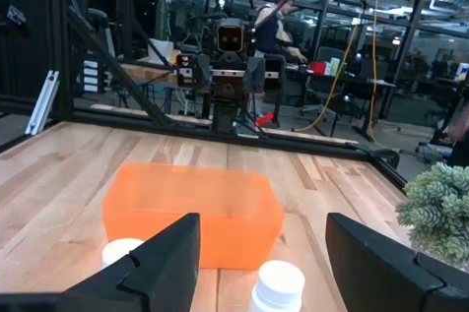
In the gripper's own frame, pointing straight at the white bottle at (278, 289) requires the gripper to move down.
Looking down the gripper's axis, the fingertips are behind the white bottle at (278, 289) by 0.090 meters.
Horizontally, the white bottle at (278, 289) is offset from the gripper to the right.
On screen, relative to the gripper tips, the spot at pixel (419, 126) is higher.
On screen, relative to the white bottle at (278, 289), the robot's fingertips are higher.
